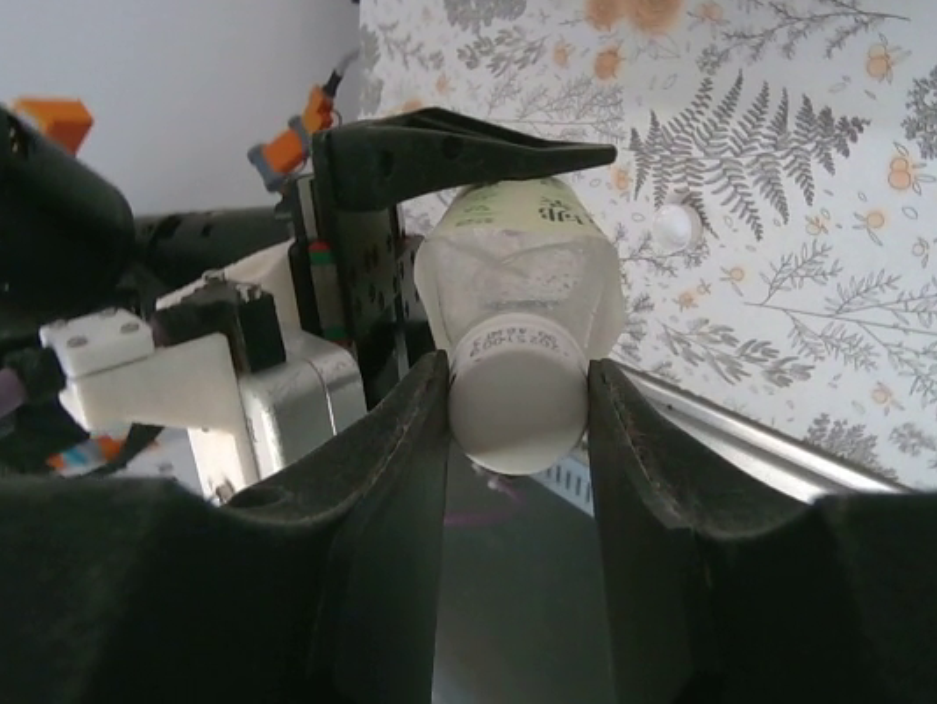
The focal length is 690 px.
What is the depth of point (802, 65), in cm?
38.6
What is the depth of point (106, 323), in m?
0.13
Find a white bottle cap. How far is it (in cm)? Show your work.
Position in the image: (516, 429)
Edge pixels: (517, 315), (517, 473)
Size in pixels = 473 − 315 = 158 px
True size ≈ 3.2 cm
Depth = focal length × true size / size in pixels = 690 × 3.2 / 158 = 14.0 cm
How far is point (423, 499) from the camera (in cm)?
10.8
